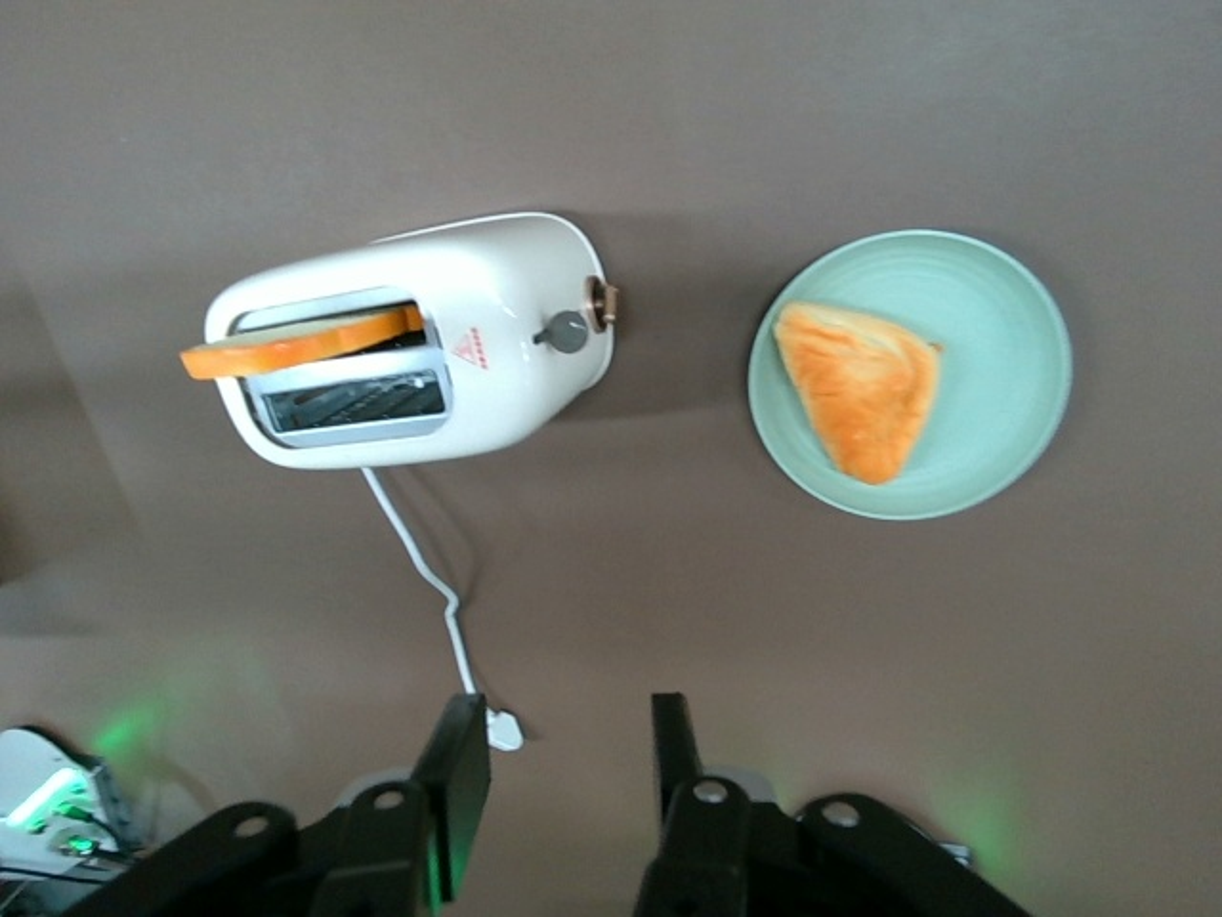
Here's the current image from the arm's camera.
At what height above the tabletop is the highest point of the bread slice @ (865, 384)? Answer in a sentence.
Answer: Measured up from the tabletop, the highest point of the bread slice @ (865, 384) is at 4.6 cm.
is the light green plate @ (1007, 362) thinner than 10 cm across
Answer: No
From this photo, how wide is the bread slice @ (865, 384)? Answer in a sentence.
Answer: Side to side, the width of the bread slice @ (865, 384) is about 10.8 cm.
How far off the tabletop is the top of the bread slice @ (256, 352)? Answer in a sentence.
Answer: The top of the bread slice @ (256, 352) is 22.4 cm above the tabletop.
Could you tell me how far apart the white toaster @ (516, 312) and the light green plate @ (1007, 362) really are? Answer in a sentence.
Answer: The segment joining the white toaster @ (516, 312) and the light green plate @ (1007, 362) has a length of 31.9 cm.
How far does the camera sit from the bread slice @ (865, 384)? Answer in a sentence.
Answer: Relative to the camera, the bread slice @ (865, 384) sits at a depth of 46.9 cm.
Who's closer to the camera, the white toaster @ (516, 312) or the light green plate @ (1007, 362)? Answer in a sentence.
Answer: From the camera's viewpoint, the closer of the white toaster @ (516, 312) and the light green plate @ (1007, 362) is the white toaster.
